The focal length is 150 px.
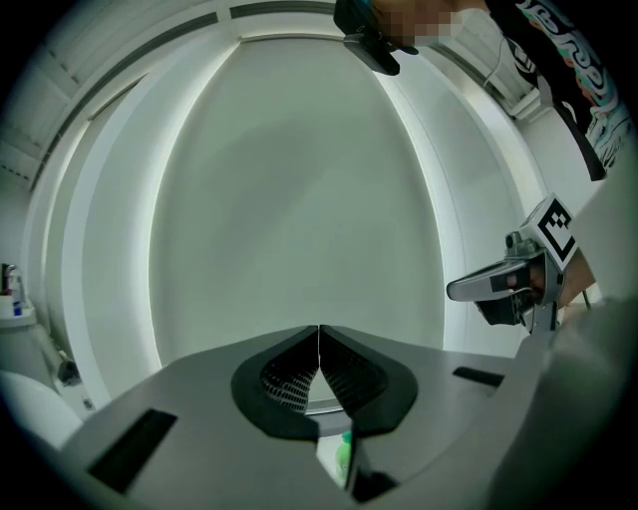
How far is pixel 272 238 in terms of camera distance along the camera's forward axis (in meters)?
0.313

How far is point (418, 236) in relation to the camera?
35.4 centimetres

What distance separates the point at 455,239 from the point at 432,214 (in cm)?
9.7

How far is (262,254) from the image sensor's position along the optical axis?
1.005 feet

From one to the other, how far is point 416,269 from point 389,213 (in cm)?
15.7

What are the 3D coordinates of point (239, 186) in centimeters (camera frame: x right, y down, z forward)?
(-19.1, -16.2, 32.1)

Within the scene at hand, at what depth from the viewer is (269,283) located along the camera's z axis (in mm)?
300

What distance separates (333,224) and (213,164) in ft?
1.182

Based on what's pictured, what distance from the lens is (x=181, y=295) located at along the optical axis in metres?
0.270

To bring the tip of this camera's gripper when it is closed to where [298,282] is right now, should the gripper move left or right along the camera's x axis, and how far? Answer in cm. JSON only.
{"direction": "left", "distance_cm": 5.1}

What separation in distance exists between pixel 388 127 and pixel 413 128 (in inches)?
3.84

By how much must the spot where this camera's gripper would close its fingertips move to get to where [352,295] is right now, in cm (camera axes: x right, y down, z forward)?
(6.4, 3.7, 20.6)

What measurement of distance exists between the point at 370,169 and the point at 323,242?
0.248m

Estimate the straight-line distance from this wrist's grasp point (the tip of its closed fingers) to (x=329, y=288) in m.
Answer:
0.204

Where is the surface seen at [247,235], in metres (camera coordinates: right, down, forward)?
(-0.155, -0.040, 0.308)

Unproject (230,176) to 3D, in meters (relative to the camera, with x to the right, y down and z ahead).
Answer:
(-0.222, -0.194, 0.322)

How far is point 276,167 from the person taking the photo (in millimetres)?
340

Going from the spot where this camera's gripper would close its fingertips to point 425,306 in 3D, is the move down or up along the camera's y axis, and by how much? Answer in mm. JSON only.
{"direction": "down", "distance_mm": 83}

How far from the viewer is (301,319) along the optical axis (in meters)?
0.297

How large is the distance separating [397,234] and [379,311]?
0.191 meters

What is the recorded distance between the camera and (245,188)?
0.322 metres

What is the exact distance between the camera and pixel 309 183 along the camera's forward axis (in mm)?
342
